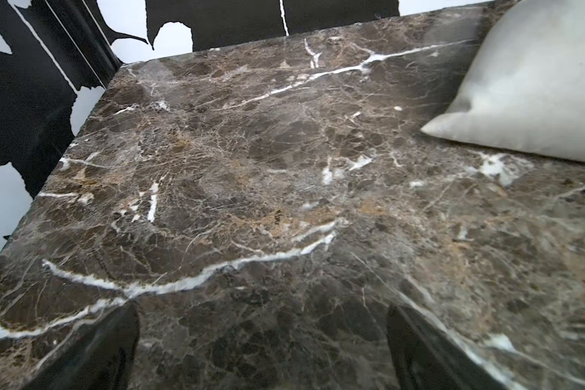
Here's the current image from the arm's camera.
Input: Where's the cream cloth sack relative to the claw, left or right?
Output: right
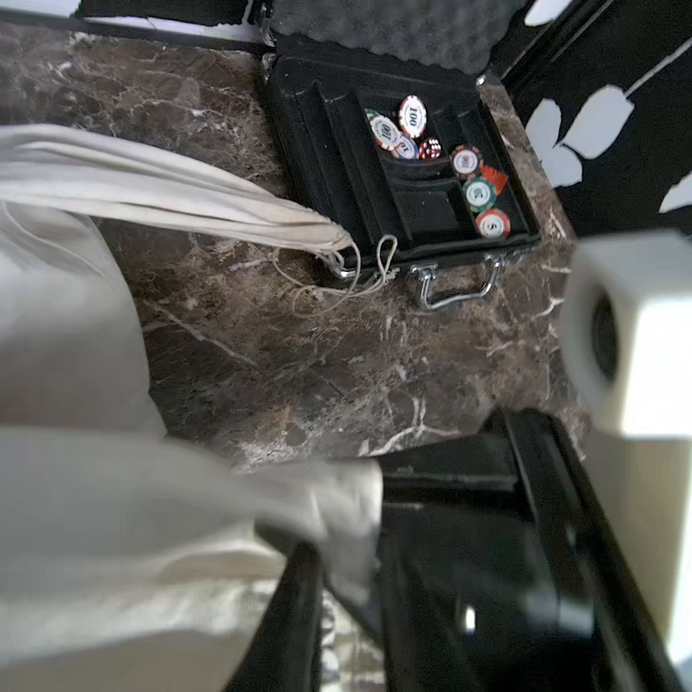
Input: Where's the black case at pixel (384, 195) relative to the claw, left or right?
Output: right
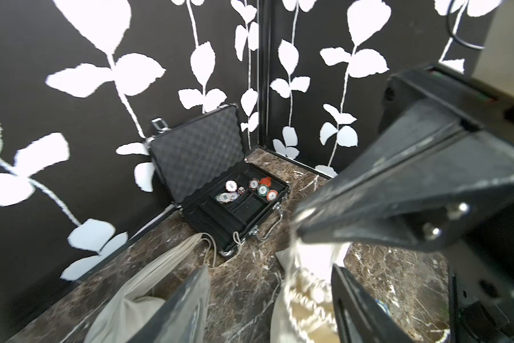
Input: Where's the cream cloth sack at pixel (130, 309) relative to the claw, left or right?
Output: left
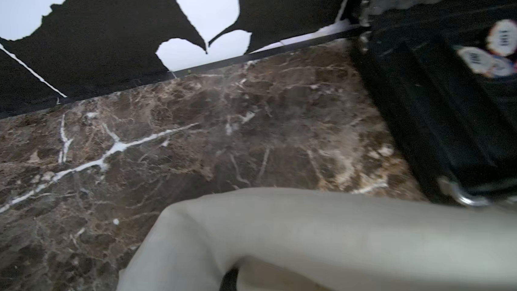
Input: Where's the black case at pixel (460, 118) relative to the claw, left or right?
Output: right
